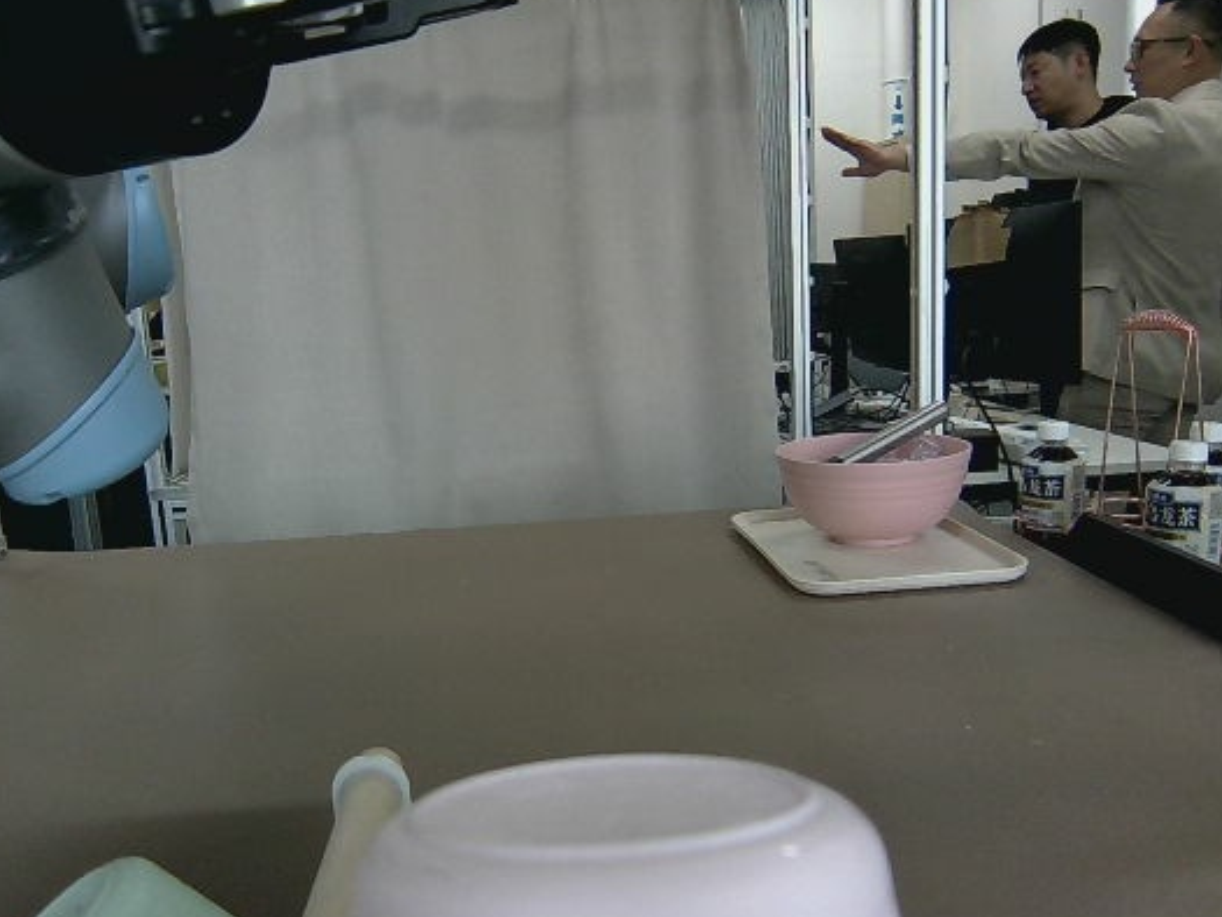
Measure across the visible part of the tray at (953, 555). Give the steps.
Actual span ≈ 25.5 cm
Edge pixels: (757, 548), (1024, 567)
Span in pixels = sqrt((1024 - 757)^2 + (567 - 548)^2) = 268 px
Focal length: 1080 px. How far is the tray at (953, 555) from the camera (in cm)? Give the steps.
Depth = focal length * actual span / span in pixels = 1080 * 25.5 / 268 = 102.8 cm
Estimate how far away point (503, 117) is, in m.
1.834
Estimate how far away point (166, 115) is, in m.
0.291
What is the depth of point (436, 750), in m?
0.704
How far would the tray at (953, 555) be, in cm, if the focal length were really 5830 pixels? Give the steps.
Depth = focal length * actual span / span in pixels = 5830 * 25.5 / 268 = 554.7 cm
